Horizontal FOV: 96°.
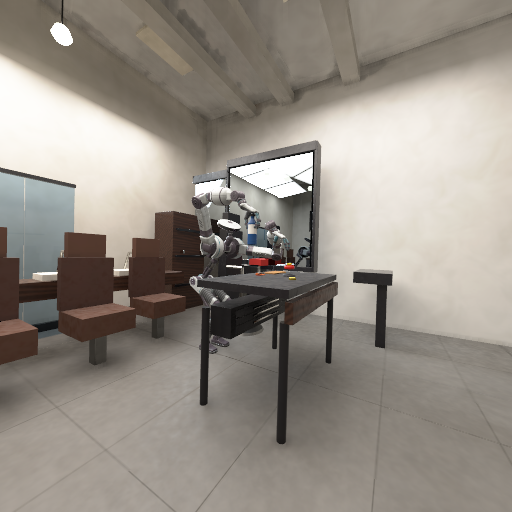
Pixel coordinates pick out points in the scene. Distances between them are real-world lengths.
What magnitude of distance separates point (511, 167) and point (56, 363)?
5297 millimetres

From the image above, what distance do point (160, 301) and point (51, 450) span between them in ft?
4.706

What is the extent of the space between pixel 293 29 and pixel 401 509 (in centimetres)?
454.1

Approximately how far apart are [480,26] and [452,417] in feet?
14.641

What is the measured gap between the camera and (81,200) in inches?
125.23

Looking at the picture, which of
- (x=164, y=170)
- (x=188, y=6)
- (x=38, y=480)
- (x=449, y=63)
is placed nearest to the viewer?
(x=38, y=480)

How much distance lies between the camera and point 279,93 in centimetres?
393.6

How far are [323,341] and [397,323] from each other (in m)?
1.376

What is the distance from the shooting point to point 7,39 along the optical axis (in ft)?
8.317

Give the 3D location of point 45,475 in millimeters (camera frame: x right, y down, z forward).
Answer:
(-958, 998, 1046)

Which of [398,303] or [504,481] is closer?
[504,481]

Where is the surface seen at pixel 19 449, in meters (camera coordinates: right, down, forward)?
(-1.210, 0.990, 1.176)

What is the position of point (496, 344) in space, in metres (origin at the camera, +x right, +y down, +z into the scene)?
(2.944, 1.083, 2.814)

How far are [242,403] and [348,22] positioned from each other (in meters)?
4.100

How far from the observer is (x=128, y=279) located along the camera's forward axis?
2.694 metres

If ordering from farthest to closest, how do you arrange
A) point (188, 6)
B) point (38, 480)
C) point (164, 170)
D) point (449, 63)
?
1. point (164, 170)
2. point (449, 63)
3. point (188, 6)
4. point (38, 480)

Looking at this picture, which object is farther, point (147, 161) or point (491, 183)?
point (147, 161)

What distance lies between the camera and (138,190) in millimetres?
3884

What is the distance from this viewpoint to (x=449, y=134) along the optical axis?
3.048 metres

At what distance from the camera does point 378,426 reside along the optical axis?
4.608 feet

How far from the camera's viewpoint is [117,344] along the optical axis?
2505 millimetres

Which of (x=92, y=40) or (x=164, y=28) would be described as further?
(x=92, y=40)

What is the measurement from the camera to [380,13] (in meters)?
2.803
